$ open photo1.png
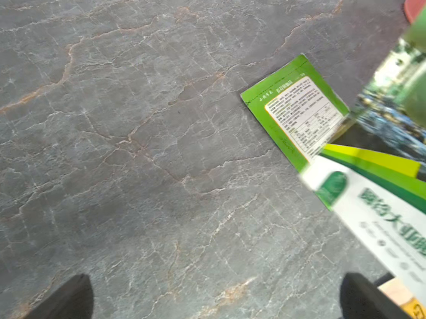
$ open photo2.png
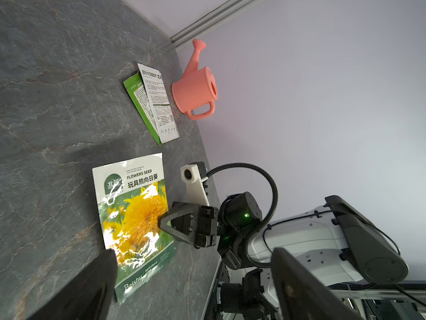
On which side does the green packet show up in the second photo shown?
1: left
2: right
1
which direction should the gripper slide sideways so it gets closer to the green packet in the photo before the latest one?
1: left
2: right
2
